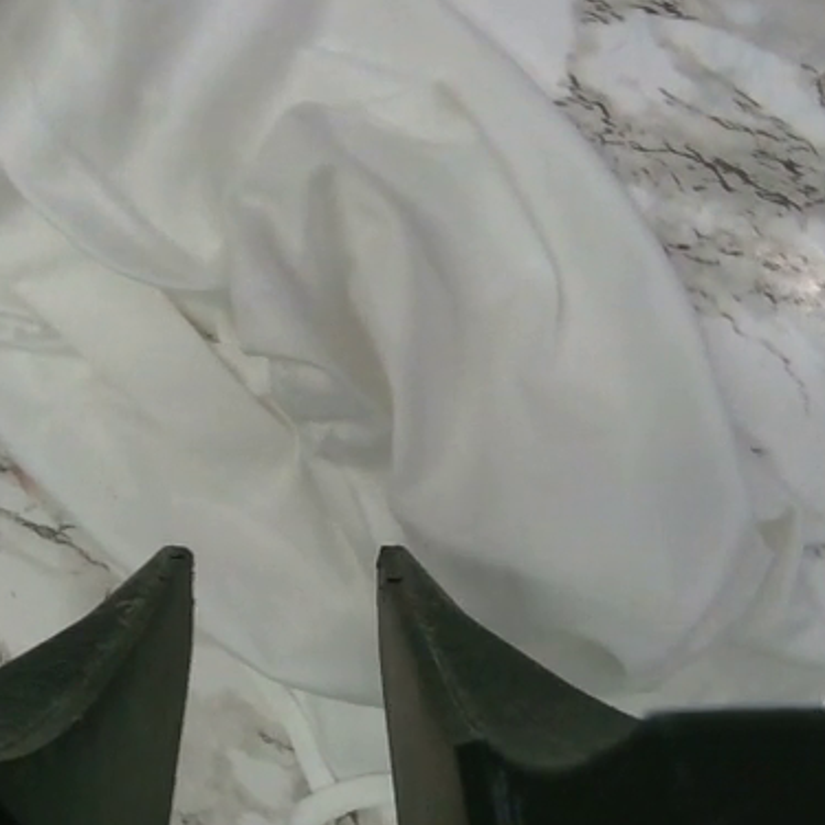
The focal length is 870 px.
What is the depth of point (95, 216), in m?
0.216
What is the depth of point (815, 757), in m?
0.033
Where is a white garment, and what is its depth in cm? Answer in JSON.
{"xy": [271, 267], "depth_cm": 19.2}
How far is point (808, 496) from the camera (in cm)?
19.9
